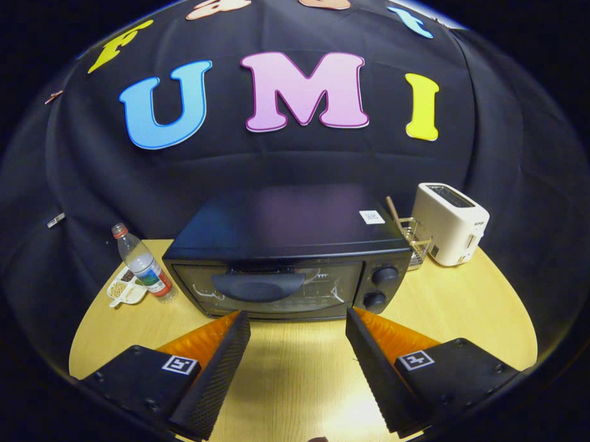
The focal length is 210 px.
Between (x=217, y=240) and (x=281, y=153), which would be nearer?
(x=217, y=240)

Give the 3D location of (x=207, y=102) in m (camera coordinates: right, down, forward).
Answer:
(-0.266, -0.418, 0.497)

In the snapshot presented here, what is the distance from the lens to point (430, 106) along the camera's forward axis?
554 mm

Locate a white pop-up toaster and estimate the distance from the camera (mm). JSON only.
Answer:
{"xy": [449, 223], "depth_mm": 376}

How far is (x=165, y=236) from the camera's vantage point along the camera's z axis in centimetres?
72.1

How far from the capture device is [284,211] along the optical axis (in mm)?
320

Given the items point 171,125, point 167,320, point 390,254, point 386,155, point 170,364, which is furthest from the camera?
point 386,155

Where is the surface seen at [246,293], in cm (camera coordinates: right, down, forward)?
(-5.7, 9.6, 22.4)

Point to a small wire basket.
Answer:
(415,239)

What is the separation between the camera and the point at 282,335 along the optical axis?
294 mm

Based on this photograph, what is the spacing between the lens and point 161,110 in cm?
47.9

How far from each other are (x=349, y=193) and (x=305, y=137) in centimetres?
33.5

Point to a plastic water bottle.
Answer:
(145, 266)

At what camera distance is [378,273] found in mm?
229

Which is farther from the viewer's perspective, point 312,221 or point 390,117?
point 390,117

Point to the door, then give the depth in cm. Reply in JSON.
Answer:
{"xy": [267, 288], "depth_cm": 22.2}

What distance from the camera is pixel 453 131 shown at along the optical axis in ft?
2.006

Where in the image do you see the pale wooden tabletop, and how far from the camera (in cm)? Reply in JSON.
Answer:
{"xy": [293, 381], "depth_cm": 21.7}

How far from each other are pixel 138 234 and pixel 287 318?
76.6cm

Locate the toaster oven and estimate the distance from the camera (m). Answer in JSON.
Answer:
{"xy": [286, 260], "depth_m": 0.221}

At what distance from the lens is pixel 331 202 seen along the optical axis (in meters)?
0.342

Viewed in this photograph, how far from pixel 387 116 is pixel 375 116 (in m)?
0.050

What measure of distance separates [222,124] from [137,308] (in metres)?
0.614
